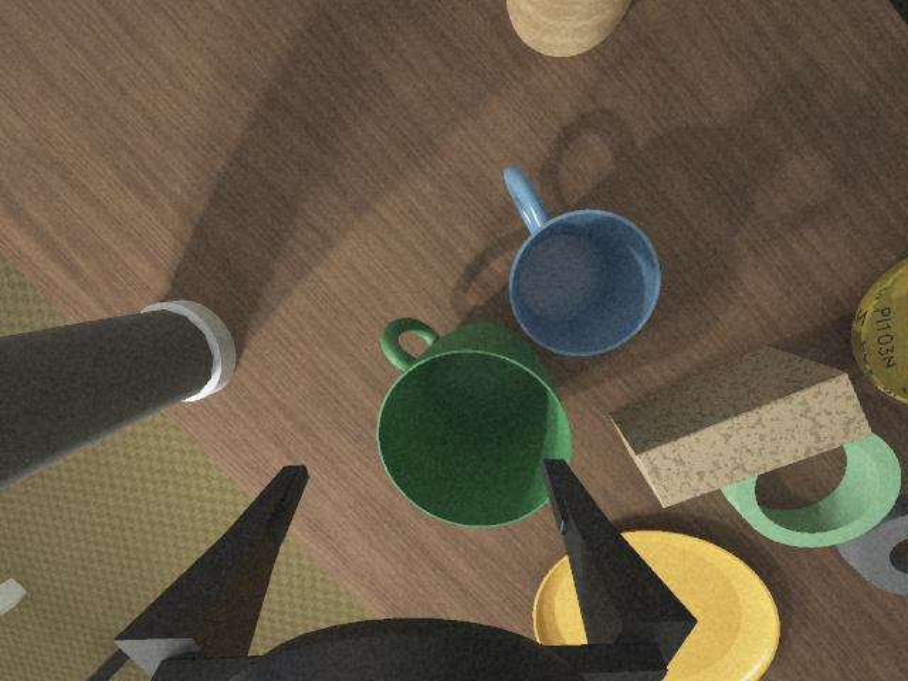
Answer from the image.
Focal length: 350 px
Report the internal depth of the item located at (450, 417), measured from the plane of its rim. 113 millimeters
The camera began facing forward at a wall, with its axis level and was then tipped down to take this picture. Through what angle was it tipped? 74°
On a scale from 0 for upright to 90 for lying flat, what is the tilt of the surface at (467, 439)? 6°
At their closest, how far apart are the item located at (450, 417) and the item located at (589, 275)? 7 millimeters
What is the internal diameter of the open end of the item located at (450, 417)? 96 millimeters
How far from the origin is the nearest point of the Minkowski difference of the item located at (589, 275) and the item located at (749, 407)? 74 millimeters
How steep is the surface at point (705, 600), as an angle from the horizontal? 0°
